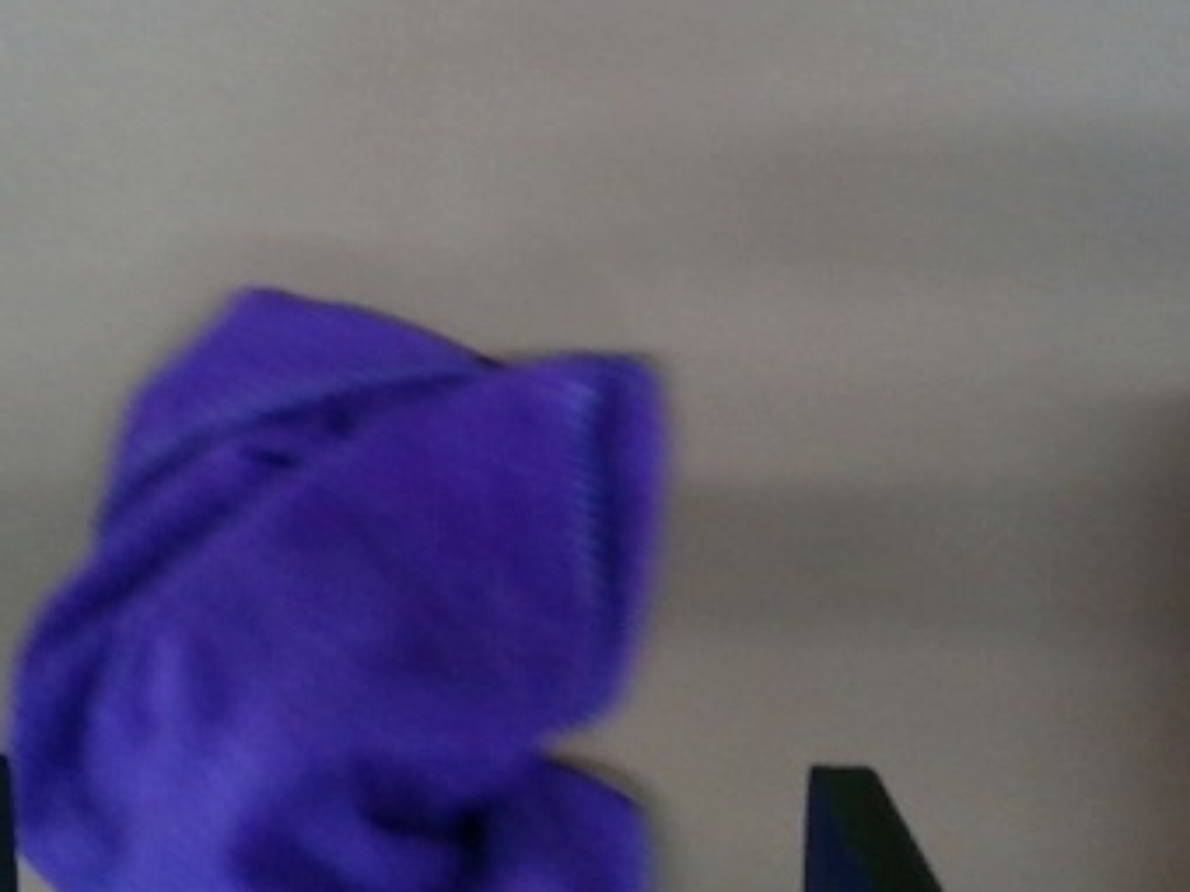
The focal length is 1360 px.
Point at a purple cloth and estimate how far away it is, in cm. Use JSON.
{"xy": [369, 571], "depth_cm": 27.6}
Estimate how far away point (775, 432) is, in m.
0.30
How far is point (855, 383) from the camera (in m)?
0.30
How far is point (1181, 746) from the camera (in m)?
0.32
